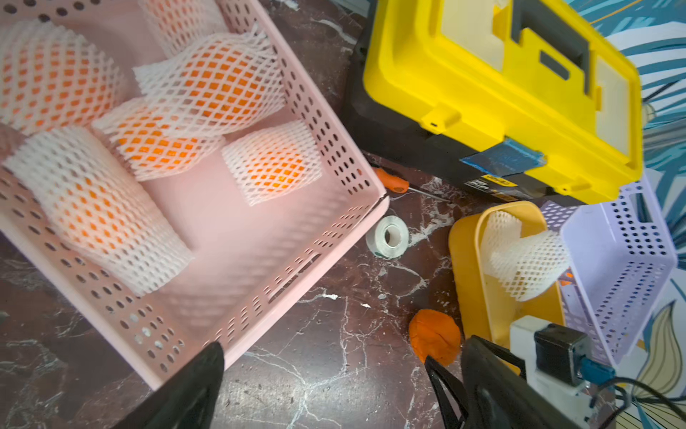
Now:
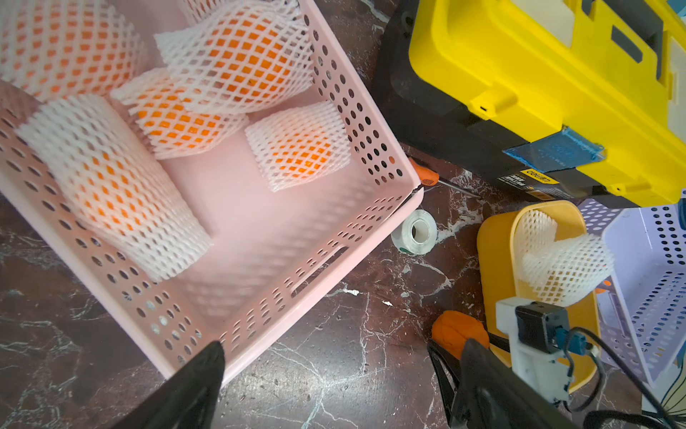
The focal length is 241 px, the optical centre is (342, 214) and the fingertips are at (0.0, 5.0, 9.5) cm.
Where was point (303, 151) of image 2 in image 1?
[277, 167]
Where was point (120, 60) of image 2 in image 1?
[101, 93]
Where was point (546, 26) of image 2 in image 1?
[478, 55]
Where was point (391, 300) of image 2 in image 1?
[369, 302]
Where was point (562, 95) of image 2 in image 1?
[501, 111]
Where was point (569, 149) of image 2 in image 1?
[514, 156]
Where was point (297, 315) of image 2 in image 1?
[273, 318]
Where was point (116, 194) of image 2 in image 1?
[99, 216]
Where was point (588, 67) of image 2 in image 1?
[520, 87]
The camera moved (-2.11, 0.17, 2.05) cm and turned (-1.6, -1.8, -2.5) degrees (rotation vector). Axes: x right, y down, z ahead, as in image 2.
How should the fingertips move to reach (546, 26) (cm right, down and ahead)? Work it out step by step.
In image 1: (478, 55)
Lens distortion: small
Without the rotation = (478, 55) rotated by (1.6, 1.8, 2.5) degrees = (498, 48)
Parallax in x = 498 - 546 = -48 px
Pixels from centre = 498 - 342 = 156 px
Depth = (focal length · move right - pixels from centre · move ahead) / parallax = (241 · (-2.11) - 156 · 2.05) / (-48) = (-508.51 - 319.8) / (-48) = -828.31 / (-48) = 17.3 cm
Right of the camera ≈ 14.7 cm
Down from the camera ≈ -12.7 cm
From the fingertips = (right, down, depth) - fingertips = (14.7, -12.7, 17.3) - (0.0, 5.0, 9.5) = (14.7, -17.7, 7.8) cm
Between the fingers? no
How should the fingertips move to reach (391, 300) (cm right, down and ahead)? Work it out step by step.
In image 1: (369, 302)
Lens distortion: small
Without the rotation = (369, 302) rotated by (1.6, 1.8, 2.5) degrees = (373, 296)
Parallax in x = 373 - 391 = -18 px
Pixels from centre = 373 - 342 = 31 px
Depth = (focal length · move right - pixels from centre · move ahead) / parallax = (241 · (-2.11) - 31 · 2.05) / (-18) = (-508.51 - 63.55) / (-18) = -572.06 / (-18) = 31.8 cm
Right of the camera ≈ 6.5 cm
Down from the camera ≈ 10.7 cm
From the fingertips = (right, down, depth) - fingertips = (6.5, 10.7, 31.8) - (0.0, 5.0, 9.5) = (6.5, 5.7, 22.3) cm
Between the fingers? no
